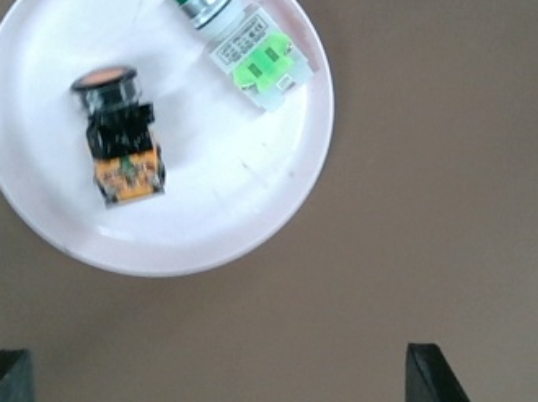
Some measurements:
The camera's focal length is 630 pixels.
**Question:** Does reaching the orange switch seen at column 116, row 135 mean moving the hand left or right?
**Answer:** left

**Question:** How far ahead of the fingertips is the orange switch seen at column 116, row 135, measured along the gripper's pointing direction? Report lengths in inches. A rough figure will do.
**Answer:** around 6 inches

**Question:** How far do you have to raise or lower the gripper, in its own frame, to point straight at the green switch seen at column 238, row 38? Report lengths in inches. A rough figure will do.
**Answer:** 4 inches up

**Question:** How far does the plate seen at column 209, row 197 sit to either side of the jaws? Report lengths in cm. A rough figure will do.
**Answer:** 2 centimeters left

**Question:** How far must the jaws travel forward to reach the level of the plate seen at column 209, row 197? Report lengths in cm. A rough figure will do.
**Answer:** around 20 centimeters

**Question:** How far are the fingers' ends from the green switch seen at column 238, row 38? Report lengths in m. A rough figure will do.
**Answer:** around 0.19 meters

